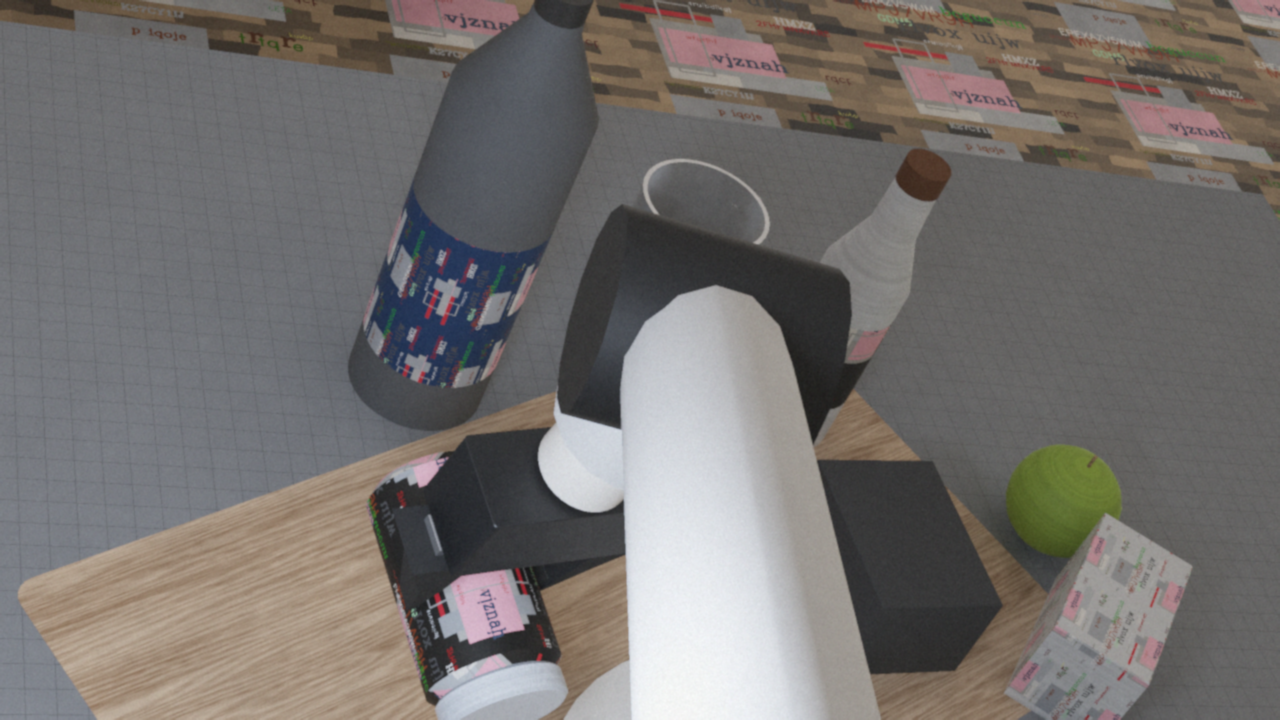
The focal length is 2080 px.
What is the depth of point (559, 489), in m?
0.904
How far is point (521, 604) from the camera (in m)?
0.992
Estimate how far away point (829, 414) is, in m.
1.385
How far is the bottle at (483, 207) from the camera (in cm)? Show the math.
True span ~ 8.6 cm
Endpoints: (412, 182), (552, 233)
Span in pixels = sqrt((552 - 412)**2 + (233 - 182)**2) = 149 px
Depth = focal length * true span / span in pixels = 2080 * 8.6 / 149 = 120.1 cm
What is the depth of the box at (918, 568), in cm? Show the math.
True span ~ 13.5 cm
Endpoints: (891, 460), (944, 671)
Span in pixels = sqrt((944 - 891)**2 + (671 - 460)**2) = 218 px
Depth = focal length * true span / span in pixels = 2080 * 13.5 / 218 = 128.8 cm
